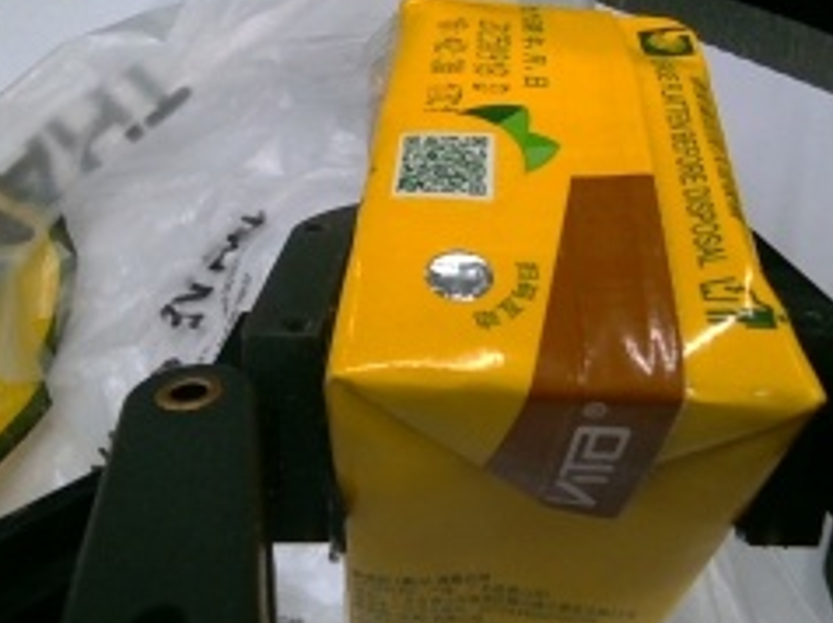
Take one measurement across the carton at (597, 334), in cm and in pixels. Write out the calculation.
Real size ≈ 4.4 cm
Edges: (334, 334), (796, 334)
Apparent size = 796 - 334 = 462 px
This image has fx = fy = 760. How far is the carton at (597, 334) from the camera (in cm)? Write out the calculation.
Depth = focal length * real size / apparent size = 760 * 4.4 / 462 = 7.2 cm
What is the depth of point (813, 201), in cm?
32.4
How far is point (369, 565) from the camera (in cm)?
9.0
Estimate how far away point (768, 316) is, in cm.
7.4
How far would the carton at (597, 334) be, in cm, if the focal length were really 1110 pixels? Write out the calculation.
Depth = focal length * real size / apparent size = 1110 * 4.4 / 462 = 10.6 cm
